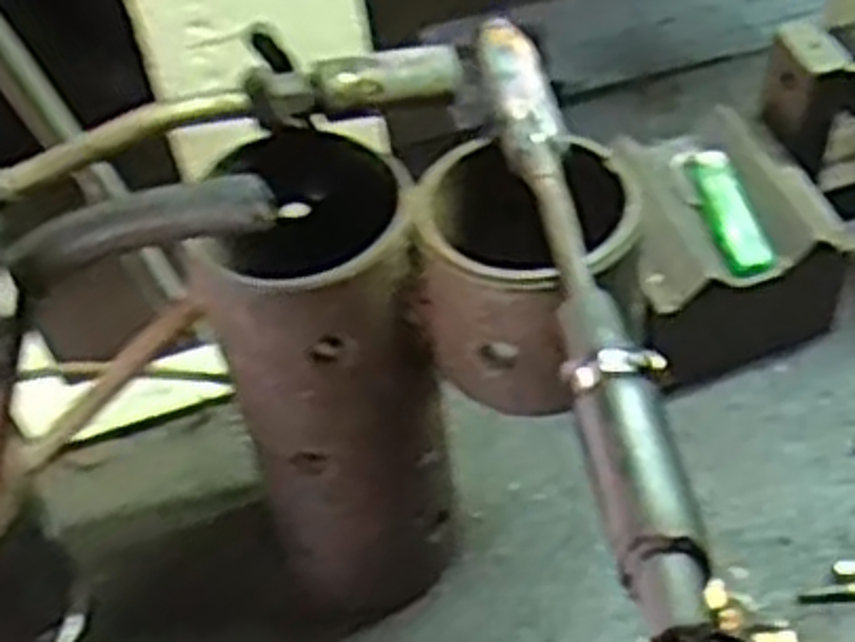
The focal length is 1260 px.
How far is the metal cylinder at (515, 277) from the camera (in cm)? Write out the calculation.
Endpoints: (569, 136), (568, 410)
Real size ≈ 10.8 cm
Size in pixels = √((569 − 568)² + (410 − 136)²) = 274 px
Distance = focal length × real size / size in pixels = 1260 × 10.8 / 274 = 49.7 cm
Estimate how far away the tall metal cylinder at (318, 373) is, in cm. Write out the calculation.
Endpoints: (290, 130), (356, 620)
Real size ≈ 22.1 cm
Size in pixels = √((356 − 290)² + (620 − 130)²) = 494 px
Distance = focal length × real size / size in pixels = 1260 × 22.1 / 494 = 56.4 cm
